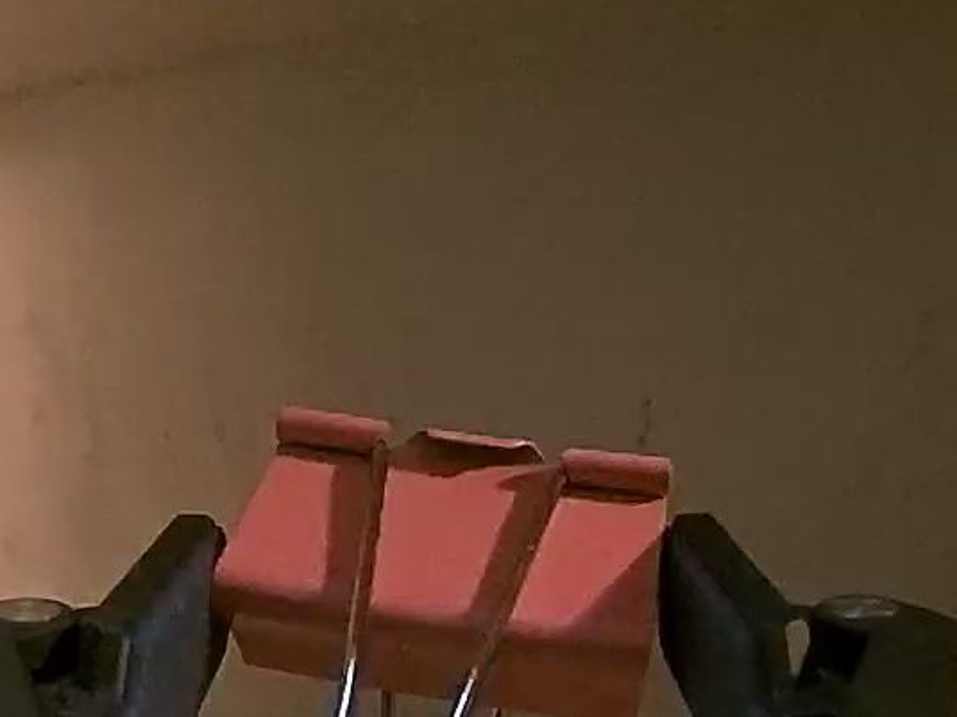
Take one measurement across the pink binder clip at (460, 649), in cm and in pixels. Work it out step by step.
Actual size ~ 4.5 cm
Edge pixels: (232, 618), (645, 675)
Size in the image = sqrt((645 - 232)**2 + (675 - 618)**2) = 417 px
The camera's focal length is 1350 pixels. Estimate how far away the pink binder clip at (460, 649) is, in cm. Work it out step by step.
Distance from the camera = focal length * actual size / size in the image = 1350 * 4.5 / 417 = 14.6 cm
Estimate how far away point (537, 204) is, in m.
0.246
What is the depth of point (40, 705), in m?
0.092
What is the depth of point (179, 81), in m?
0.254
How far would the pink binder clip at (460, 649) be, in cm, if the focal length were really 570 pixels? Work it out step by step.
Distance from the camera = focal length * actual size / size in the image = 570 * 4.5 / 417 = 6.2 cm
